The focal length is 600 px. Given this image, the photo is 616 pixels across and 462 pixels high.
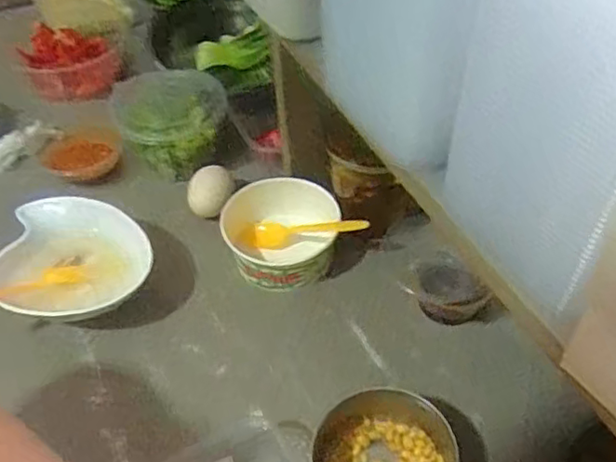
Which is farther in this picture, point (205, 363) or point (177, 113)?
point (177, 113)

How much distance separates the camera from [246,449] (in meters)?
0.424

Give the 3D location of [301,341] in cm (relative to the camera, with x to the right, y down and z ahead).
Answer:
(-0.6, 9.6, 51.2)

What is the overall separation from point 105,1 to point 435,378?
655mm

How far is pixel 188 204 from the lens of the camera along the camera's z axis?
1.947 ft

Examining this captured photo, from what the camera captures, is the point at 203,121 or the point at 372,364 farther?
the point at 203,121

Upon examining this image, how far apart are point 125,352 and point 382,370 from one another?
21.4 cm

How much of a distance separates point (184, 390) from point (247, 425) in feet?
0.266

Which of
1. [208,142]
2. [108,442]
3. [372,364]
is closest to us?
[108,442]

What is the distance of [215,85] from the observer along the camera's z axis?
2.032 feet

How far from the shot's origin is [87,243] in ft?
1.775

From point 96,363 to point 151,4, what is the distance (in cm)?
52.8

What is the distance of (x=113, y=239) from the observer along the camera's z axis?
1.780 ft

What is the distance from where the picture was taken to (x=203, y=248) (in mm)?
605

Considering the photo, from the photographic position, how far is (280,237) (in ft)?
1.846

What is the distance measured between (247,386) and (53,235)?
212 mm

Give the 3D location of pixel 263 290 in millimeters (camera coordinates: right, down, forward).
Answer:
(-39, 54, 541)

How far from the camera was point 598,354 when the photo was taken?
22.0cm

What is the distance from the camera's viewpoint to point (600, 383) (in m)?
0.227

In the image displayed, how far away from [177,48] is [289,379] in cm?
50.9

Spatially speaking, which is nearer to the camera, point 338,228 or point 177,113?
point 338,228

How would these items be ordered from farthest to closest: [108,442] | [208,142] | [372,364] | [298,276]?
1. [208,142]
2. [298,276]
3. [372,364]
4. [108,442]

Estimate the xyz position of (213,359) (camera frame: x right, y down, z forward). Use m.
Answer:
(-0.078, 0.108, 0.505)
